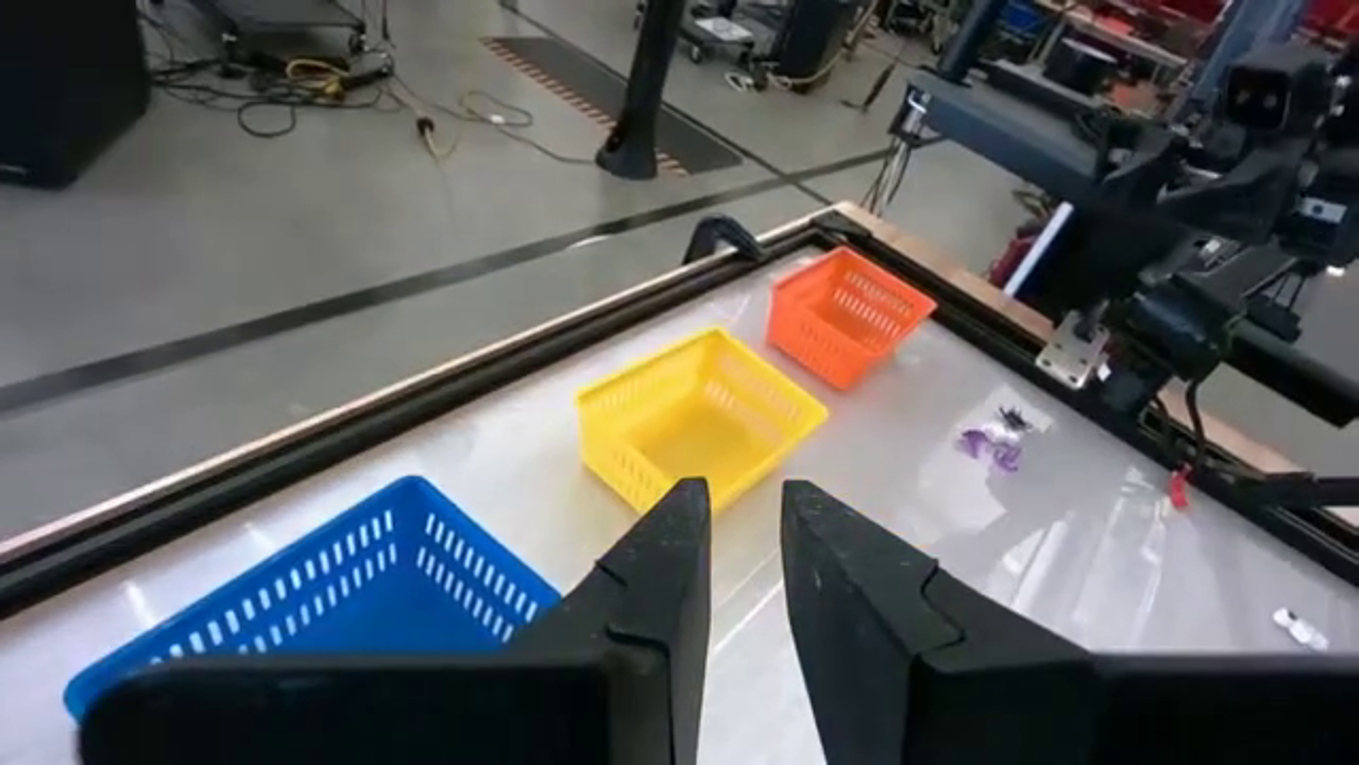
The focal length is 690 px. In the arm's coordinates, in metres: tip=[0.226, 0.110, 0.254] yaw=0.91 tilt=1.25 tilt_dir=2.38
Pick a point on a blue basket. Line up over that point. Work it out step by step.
Blue basket: at (398, 583)
Where the gripper would land: below the picture
Error right in the picture ≈ -0.092 m
Error up in the picture ≈ 0.141 m
Picture right, in the arm's axes = (cos(yaw), sin(yaw)) = (cos(0.91), sin(0.91)) = (0.614, 0.790)
Picture up, in the arm's axes = (-sin(yaw), cos(yaw)) = (-0.790, 0.614)
Move = error right × picture right + error up × picture up = -0.092 × (0.614, 0.790) + 0.141 × (-0.790, 0.614) = (-0.168, 0.014) m
New position = tip + move = (0.226, 0.110) + (-0.168, 0.014) = (0.058, 0.124) m
Length of the move = √((-0.168)² + 0.014²) = 0.169 m
Lined up to begin with (within 0.02 m)? 0.169 ≥ 0.02, so no
